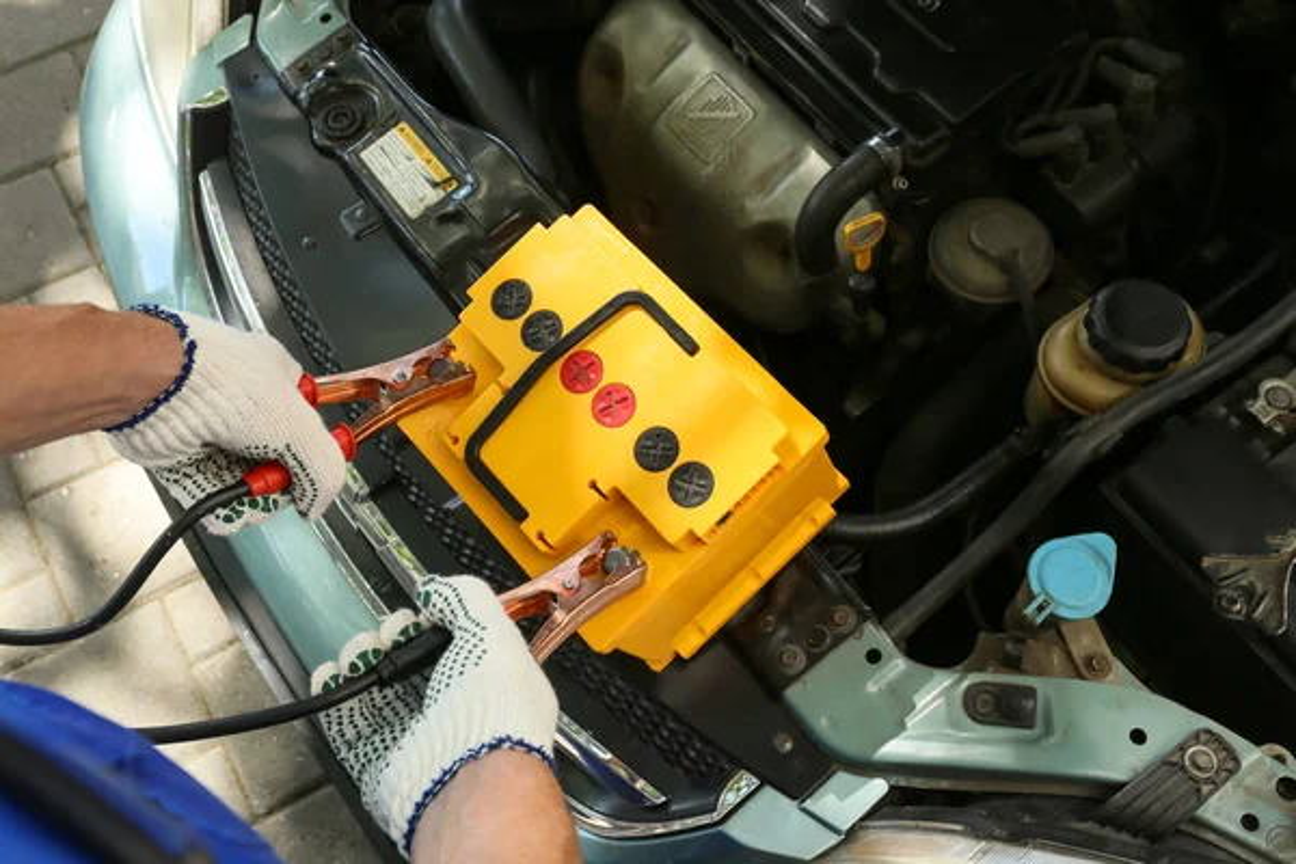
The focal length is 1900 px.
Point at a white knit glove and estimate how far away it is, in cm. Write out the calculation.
Position in the image: (439, 705)
Edges: (359, 787), (513, 623)
Span in pixels = sqrt((513 - 359)^2 + (787 - 623)^2) = 225 px
Physical span ≈ 11.7 cm
Depth = focal length * physical span / span in pixels = 1900 * 11.7 / 225 = 98.8 cm
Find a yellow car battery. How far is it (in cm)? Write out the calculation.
Position in the image: (625, 437)
Edges: (482, 277), (759, 588)
Span in pixels = sqrt((759 - 482)^2 + (588 - 277)^2) = 416 px
Physical span ≈ 24.2 cm
Depth = focal length * physical span / span in pixels = 1900 * 24.2 / 416 = 110.5 cm
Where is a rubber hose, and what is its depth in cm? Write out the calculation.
Position in the image: (934, 500)
Edges: (824, 538), (1031, 452)
Span in pixels = sqrt((1031 - 824)^2 + (538 - 452)^2) = 224 px
Physical span ≈ 14.0 cm
Depth = focal length * physical span / span in pixels = 1900 * 14.0 / 224 = 118.8 cm
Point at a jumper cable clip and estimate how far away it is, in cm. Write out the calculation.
Position in the image: (383, 396)
Edges: (243, 478), (454, 359)
Span in pixels = sqrt((454 - 243)^2 + (478 - 359)^2) = 242 px
Physical span ≈ 14.4 cm
Depth = focal length * physical span / span in pixels = 1900 * 14.4 / 242 = 113.1 cm
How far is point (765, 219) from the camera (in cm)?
122.8
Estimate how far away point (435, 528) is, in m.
1.187
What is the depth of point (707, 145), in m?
1.248
